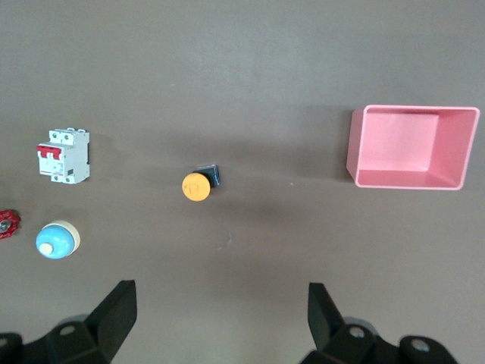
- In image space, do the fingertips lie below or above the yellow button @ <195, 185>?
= below
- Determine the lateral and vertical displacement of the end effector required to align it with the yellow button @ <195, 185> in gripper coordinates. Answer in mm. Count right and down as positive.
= (-53, -29)
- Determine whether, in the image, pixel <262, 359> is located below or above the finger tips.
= below
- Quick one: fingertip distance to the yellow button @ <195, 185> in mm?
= 247
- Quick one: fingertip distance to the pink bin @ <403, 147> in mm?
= 402
